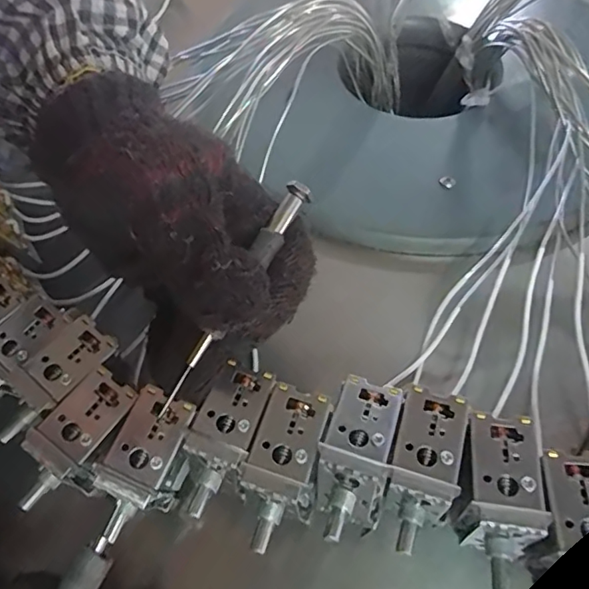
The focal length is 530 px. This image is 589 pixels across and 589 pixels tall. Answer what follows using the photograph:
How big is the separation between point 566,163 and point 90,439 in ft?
0.88

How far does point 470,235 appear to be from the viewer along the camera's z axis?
0.30 meters

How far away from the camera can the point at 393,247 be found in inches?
11.98

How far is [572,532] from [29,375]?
19.6cm

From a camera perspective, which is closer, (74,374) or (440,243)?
(74,374)

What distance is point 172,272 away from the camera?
186 millimetres

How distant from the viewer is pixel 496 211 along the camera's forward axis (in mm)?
305

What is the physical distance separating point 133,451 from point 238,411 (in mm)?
39

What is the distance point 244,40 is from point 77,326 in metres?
0.20

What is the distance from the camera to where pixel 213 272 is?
0.578 ft

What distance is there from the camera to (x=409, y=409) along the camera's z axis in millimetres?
194

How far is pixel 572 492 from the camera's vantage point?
0.584 ft

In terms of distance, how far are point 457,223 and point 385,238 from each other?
4.1 centimetres

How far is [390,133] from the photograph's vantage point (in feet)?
1.13

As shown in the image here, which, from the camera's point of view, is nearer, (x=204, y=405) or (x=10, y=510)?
(x=204, y=405)

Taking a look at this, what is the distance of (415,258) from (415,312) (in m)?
0.03

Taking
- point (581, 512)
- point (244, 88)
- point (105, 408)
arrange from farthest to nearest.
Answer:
point (244, 88) → point (105, 408) → point (581, 512)

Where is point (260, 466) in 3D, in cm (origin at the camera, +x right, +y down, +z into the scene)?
(-1.1, 5.8, 18.0)

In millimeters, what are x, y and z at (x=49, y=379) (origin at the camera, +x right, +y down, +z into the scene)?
(-94, 33, 202)

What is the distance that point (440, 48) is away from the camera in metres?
0.42

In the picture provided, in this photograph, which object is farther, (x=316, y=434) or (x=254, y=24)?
(x=254, y=24)

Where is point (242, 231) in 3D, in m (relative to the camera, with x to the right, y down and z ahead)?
(-0.019, -0.024, 0.198)

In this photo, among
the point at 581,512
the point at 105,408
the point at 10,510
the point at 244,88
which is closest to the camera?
the point at 581,512
